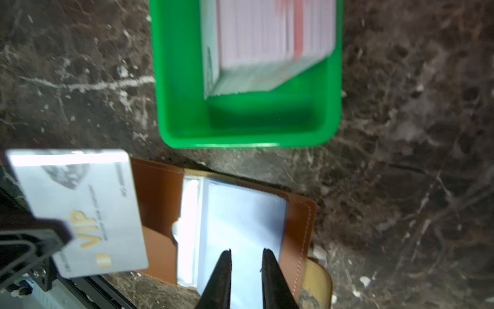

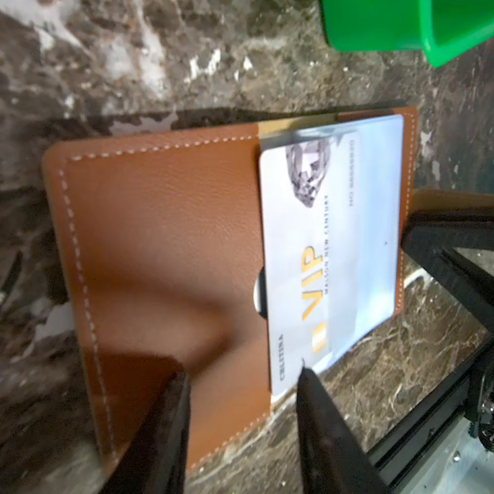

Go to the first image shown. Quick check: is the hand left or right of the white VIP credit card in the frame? Right
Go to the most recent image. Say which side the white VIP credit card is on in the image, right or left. Right
